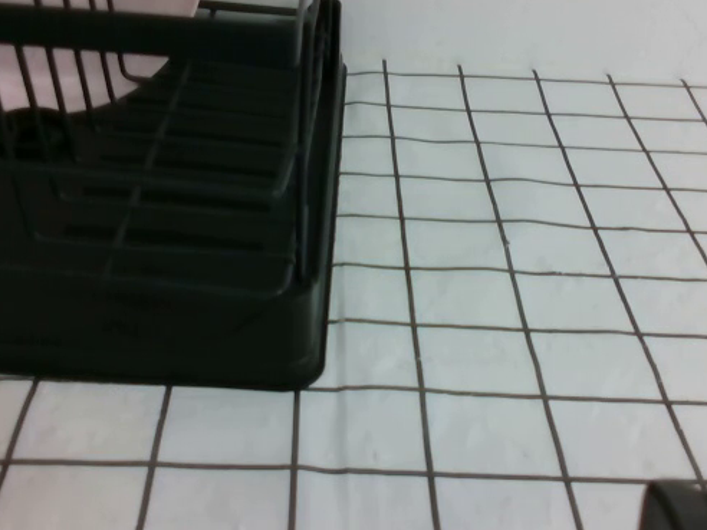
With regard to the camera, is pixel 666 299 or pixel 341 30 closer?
pixel 666 299

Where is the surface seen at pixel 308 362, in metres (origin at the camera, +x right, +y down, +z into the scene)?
(-0.019, 0.040, 0.357)

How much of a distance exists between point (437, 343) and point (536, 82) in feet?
0.926

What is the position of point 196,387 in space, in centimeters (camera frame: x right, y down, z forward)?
(-6.5, 5.0, 35.5)

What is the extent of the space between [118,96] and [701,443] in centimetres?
35.4

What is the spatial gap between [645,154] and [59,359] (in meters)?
0.369

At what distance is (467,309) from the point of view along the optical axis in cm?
41.0

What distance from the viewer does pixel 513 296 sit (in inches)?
16.57

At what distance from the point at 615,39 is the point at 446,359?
332mm

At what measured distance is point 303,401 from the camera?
0.355 metres

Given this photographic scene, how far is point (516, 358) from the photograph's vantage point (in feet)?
1.267

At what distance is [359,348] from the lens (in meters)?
0.381

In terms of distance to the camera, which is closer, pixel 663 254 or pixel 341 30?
pixel 663 254

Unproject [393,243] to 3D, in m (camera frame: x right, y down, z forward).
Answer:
(0.020, -0.011, 0.444)

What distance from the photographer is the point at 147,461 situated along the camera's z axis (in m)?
0.326

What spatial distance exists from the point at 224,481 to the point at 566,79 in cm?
40.8

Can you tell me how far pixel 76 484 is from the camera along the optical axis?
1.036ft

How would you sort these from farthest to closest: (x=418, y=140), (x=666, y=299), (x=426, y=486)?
(x=418, y=140) → (x=666, y=299) → (x=426, y=486)

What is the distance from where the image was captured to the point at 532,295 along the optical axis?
1.385 ft

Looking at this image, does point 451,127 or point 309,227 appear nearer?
point 309,227

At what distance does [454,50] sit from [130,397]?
0.367 m

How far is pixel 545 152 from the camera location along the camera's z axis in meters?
0.530

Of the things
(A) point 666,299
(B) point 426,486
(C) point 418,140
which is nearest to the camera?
(B) point 426,486
